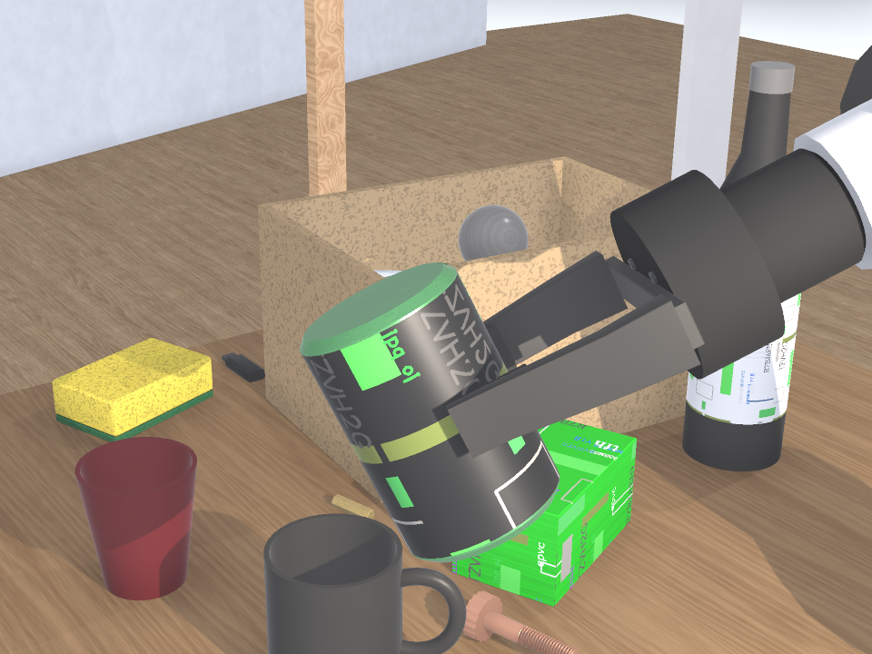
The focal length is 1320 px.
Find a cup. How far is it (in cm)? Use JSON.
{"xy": [142, 520], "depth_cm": 80.5}
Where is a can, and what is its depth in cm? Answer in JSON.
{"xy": [405, 419], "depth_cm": 52.9}
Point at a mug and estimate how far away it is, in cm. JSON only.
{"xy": [350, 606], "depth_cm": 70.8}
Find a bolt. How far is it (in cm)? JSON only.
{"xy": [517, 632], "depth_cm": 77.9}
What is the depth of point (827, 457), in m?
1.024
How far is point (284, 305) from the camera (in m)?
1.036
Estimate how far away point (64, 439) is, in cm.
103.7
